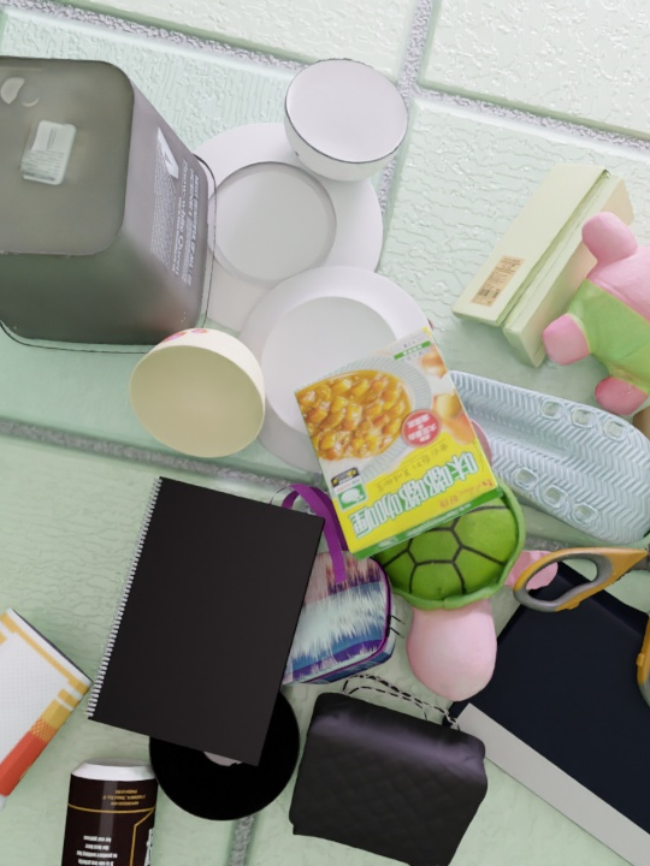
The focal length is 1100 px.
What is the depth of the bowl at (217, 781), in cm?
93.7
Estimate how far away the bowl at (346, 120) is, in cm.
101.8
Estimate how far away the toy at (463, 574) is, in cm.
94.5
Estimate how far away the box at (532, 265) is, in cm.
103.2
